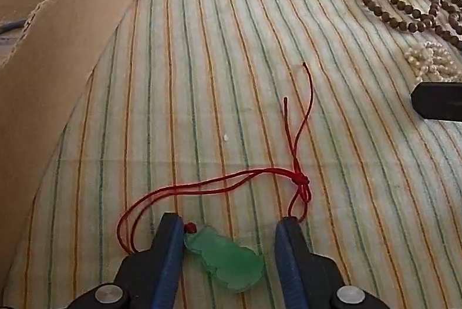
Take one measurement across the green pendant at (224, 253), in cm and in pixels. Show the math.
Physical span ≈ 1.4 cm
Endpoints: (212, 276), (232, 239)
Apparent span = √((232 - 212)² + (276 - 239)²) = 42 px
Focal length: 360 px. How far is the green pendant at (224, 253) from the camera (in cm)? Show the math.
Depth = focal length · physical span / apparent span = 360 · 1.4 / 42 = 12.0 cm
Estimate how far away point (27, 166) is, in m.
0.110
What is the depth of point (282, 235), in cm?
10.7
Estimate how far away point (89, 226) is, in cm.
11.9
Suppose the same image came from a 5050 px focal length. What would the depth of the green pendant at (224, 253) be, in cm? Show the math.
Depth = focal length · physical span / apparent span = 5050 · 1.4 / 42 = 168.3 cm
